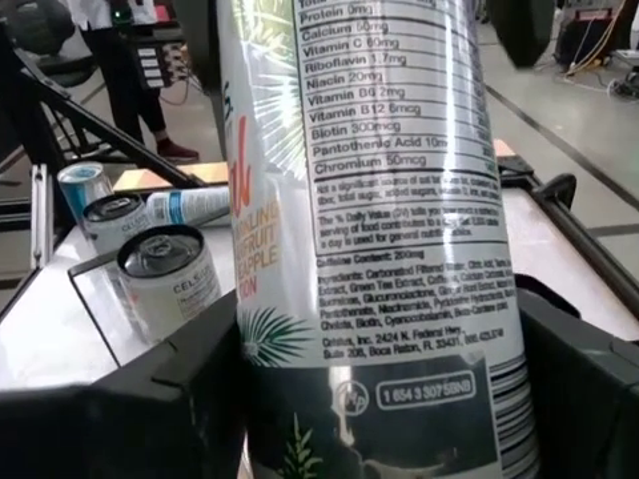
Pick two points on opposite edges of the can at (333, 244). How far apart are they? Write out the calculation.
True span ≈ 5.0 cm
Endpoints: (236, 258), (504, 222)
Apparent span = √((504 − 236)² + (258 − 222)²) = 270 px
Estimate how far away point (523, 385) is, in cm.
7.5
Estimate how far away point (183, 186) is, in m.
0.650
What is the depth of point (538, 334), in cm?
8.2
